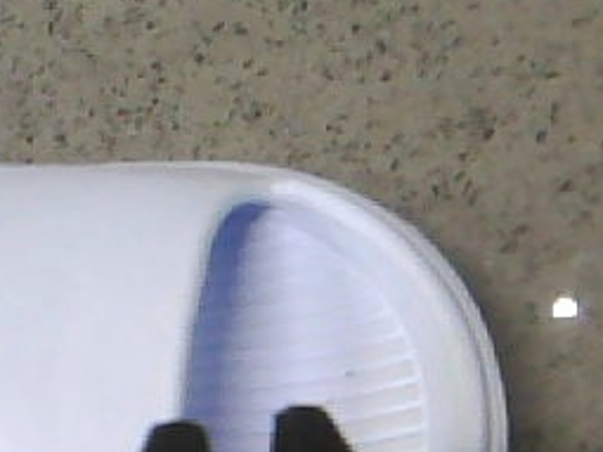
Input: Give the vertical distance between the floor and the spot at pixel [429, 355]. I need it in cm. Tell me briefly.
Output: Measured up from the floor, the spot at pixel [429, 355] is at 2.5 centimetres.
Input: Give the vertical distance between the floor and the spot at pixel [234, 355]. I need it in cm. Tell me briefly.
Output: Relative to the floor, the height of the spot at pixel [234, 355] is 1.6 centimetres.
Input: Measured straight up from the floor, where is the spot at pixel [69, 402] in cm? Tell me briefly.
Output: The spot at pixel [69, 402] is 4.5 centimetres above the floor.
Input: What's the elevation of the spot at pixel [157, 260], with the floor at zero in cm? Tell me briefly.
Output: The spot at pixel [157, 260] is 4.1 centimetres above the floor.
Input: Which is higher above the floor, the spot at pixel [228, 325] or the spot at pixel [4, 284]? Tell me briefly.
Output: The one that's higher is the spot at pixel [4, 284].
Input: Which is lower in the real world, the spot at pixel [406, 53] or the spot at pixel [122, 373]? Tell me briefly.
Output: The one that's lower is the spot at pixel [406, 53].
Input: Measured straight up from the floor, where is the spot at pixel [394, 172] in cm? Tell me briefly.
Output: Relative to the floor, the height of the spot at pixel [394, 172] is 0.0 centimetres.
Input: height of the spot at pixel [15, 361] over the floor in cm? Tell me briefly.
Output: Relative to the floor, the height of the spot at pixel [15, 361] is 4.8 centimetres.
